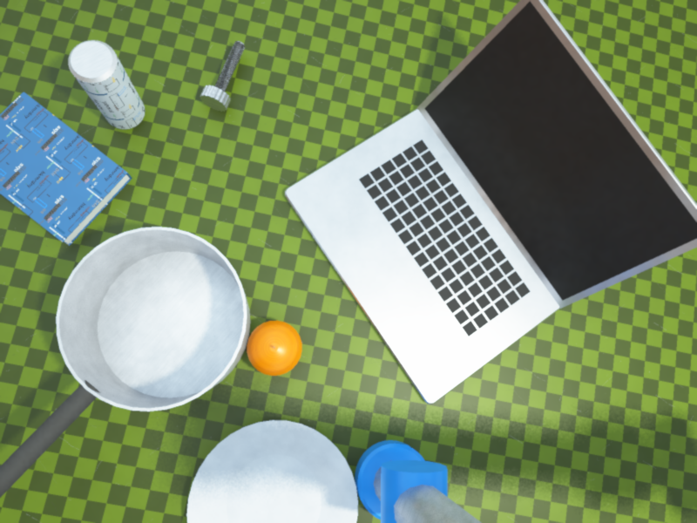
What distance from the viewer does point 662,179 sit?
1.990 feet

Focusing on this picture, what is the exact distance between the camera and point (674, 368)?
0.767 metres

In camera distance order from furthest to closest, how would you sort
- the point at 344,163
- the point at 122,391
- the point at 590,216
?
the point at 344,163 > the point at 590,216 > the point at 122,391

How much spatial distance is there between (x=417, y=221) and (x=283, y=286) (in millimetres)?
205

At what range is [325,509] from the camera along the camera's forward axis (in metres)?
0.673

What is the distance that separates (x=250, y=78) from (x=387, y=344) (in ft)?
1.387

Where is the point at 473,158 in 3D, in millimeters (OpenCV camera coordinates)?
(174, -144, 750)

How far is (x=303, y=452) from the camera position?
2.231 ft

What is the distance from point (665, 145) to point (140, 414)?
2.787 feet

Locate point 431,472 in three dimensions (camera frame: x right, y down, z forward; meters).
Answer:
(0.084, 0.213, 0.541)

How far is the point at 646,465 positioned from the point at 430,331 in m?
0.351

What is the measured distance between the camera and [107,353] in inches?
26.69

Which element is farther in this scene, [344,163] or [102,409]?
[344,163]

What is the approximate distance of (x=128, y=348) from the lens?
2.237 feet

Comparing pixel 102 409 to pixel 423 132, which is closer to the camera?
pixel 102 409

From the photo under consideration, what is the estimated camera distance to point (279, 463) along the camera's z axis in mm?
679

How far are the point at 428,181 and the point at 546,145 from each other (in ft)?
0.537

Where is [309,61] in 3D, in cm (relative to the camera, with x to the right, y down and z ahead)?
(-5.7, -29.2, 78.5)

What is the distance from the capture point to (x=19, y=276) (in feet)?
2.250

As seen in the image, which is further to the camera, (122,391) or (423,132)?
(423,132)

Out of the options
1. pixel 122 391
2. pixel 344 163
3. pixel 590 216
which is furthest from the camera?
pixel 344 163

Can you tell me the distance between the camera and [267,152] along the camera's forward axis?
0.753 m
